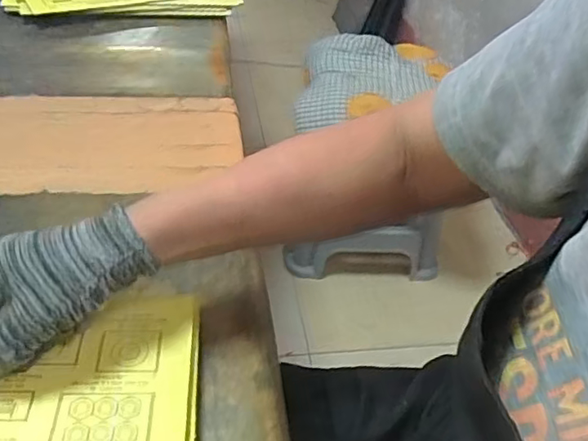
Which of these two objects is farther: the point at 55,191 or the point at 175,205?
the point at 55,191

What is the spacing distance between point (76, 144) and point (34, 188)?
6.8cm

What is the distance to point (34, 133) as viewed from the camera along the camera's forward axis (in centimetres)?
53.7

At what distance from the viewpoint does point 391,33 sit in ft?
6.12

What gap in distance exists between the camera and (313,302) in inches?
47.57

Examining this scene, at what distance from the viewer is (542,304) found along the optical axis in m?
0.25

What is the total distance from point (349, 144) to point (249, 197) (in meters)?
0.07

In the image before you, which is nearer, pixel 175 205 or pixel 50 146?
pixel 175 205

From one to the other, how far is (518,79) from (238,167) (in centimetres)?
17.2

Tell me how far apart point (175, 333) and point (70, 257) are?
0.09 meters

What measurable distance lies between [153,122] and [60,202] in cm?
14.1

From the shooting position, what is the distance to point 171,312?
0.39 m

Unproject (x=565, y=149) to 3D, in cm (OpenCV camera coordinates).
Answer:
(12.8, -3.4, 27.2)

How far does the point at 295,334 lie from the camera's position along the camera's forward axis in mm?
1172

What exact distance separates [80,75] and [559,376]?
1.895 ft

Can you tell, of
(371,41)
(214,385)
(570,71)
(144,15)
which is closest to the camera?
(570,71)

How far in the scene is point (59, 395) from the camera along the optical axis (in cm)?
33.4

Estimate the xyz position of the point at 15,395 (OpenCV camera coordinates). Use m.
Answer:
(-0.167, 0.104, 0.330)

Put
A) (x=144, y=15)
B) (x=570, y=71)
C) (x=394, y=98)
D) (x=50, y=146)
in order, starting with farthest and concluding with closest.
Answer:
(x=394, y=98) → (x=144, y=15) → (x=50, y=146) → (x=570, y=71)

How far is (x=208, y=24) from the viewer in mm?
766

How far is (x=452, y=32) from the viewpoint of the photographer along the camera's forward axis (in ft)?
5.66

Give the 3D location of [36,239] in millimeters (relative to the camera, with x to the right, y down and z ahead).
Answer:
(-153, 11, 325)
